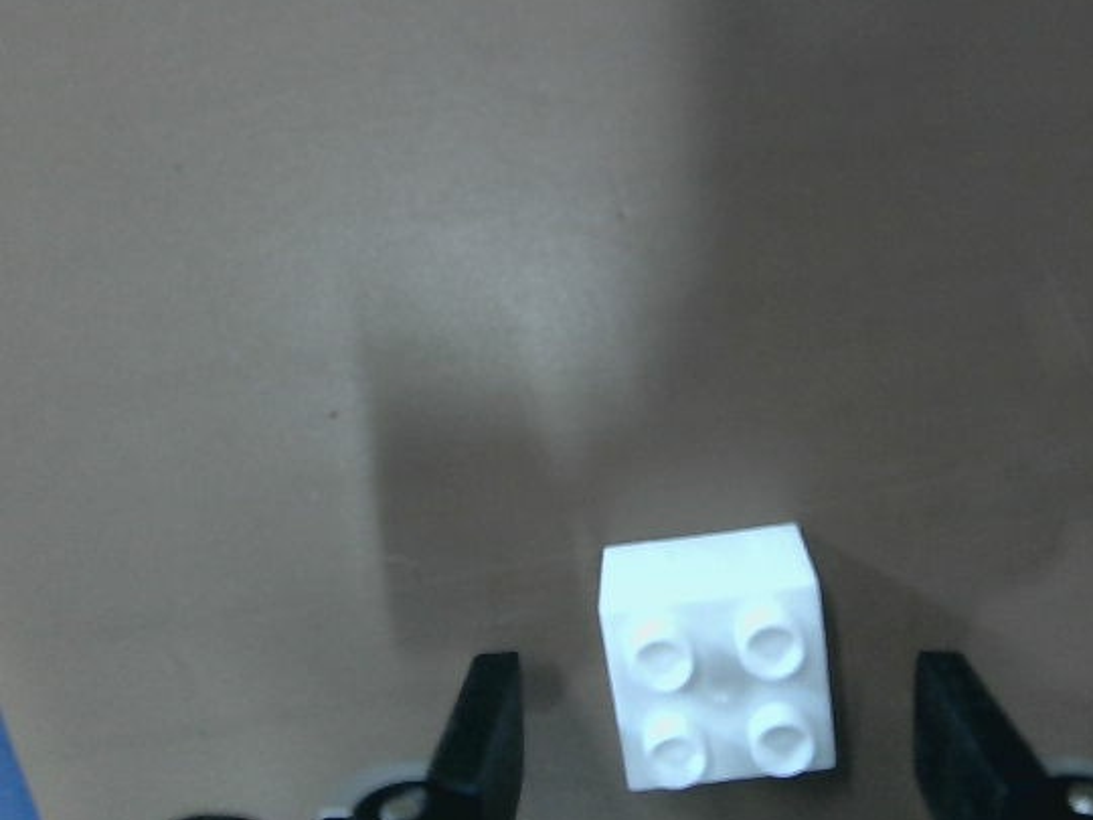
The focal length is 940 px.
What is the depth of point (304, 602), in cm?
16.7
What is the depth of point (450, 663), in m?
0.170
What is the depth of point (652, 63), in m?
0.145
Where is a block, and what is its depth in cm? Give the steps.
Location: (713, 618)
Endpoints: (700, 534), (731, 777)
Size in pixels = sqrt((731 - 700)^2 + (777 - 534)^2) = 245 px
True size ≈ 3.8 cm
Distance from the camera = focal length * true size / size in pixels = 940 * 3.8 / 245 = 14.6 cm
